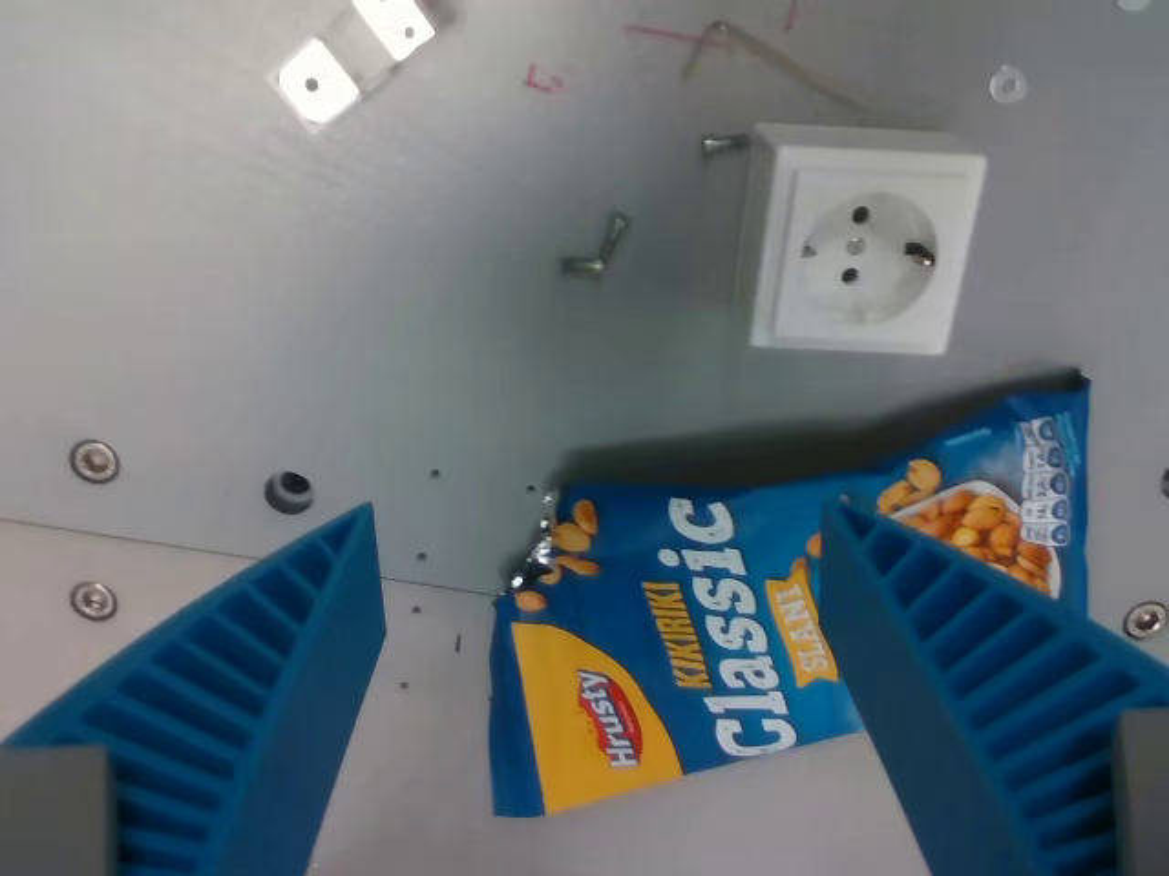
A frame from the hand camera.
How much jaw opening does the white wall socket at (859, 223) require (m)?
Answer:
Maybe 0.069 metres.
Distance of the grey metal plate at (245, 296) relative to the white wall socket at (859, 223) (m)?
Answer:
Around 0.209 metres, point to point.
